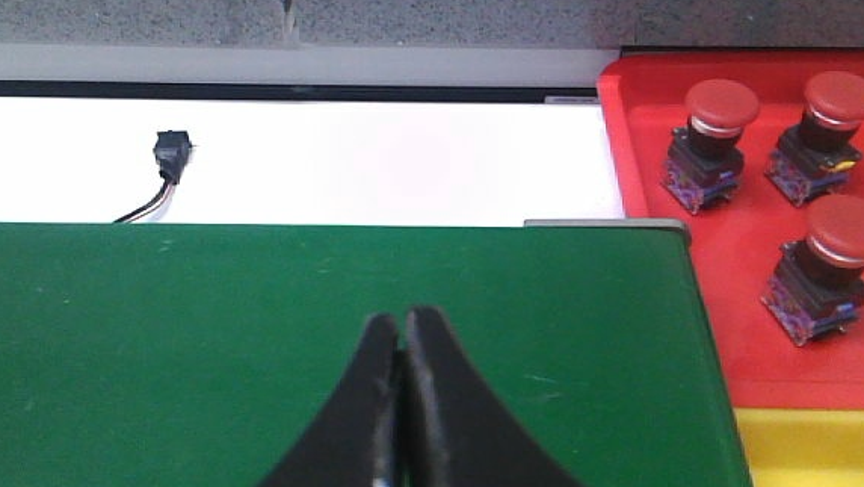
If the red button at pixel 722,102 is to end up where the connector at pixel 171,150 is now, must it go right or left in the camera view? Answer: Left
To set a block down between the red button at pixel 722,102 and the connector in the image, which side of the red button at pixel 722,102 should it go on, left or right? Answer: Left
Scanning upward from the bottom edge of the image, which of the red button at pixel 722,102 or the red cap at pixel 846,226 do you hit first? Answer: The red cap
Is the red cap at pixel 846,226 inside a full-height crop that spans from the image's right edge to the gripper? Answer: Yes
